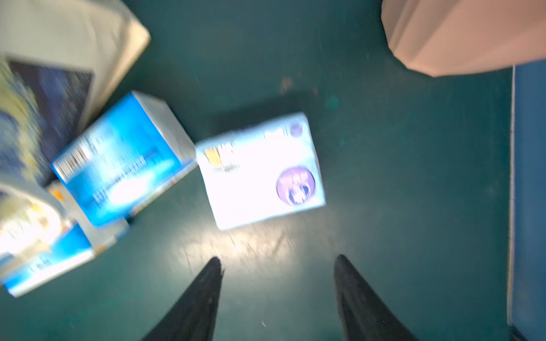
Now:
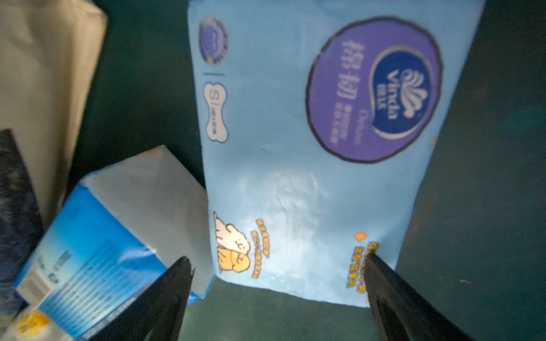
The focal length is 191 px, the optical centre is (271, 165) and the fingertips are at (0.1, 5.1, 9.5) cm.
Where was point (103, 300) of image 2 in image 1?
[122, 161]
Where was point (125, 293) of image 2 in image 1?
[139, 156]
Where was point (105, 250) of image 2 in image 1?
[136, 129]
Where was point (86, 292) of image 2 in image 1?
[113, 157]
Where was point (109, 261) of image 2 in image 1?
[137, 137]
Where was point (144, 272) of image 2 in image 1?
[154, 144]
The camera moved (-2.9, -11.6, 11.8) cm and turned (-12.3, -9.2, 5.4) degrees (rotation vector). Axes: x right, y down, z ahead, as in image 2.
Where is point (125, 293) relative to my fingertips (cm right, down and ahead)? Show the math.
In image 1: (139, 156)
Lens distortion: small
Corrected for the turn = (139, 156) rotated by (12.3, 9.2, -5.4) degrees = (175, 127)
Disparity in y = 127 - 293 = -166 px
Pixels from centre = 127 - 165 = -38 px
Depth = (focal length * move down - pixels from centre * move ahead) / disparity = (191 * (-11.6) - (-38) * 11.8) / (-166) = (-2215.6 - (-448.4)) / (-166) = -1767.2 / (-166) = 10.6 cm
Right of the camera ≈ -8.1 cm
Down from the camera ≈ 6.6 cm
Offset = (right, down, depth) - fingertips = (-8.1, 6.6, 10.6) - (0.1, 5.1, 9.5) = (-8.2, 1.5, 1.1) cm
Is that point where the fingertips would close? no
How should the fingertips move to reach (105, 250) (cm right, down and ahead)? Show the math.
In image 1: (136, 129)
Lens distortion: small
Corrected for the turn = (136, 129) rotated by (12.3, 9.2, -5.4) degrees = (167, 101)
Disparity in y = 101 - 250 = -149 px
Pixels from centre = 101 - 165 = -64 px
Depth = (focal length * move down - pixels from centre * move ahead) / disparity = (191 * (-11.6) - (-64) * 11.8) / (-149) = (-2215.6 - (-755.2)) / (-149) = -1460.4 / (-149) = 9.8 cm
Right of the camera ≈ -8.6 cm
Down from the camera ≈ 4.1 cm
Offset = (right, down, depth) - fingertips = (-8.6, 4.1, 9.8) - (0.1, 5.1, 9.5) = (-8.7, -1.0, 0.3) cm
Is that point where the fingertips would close? no
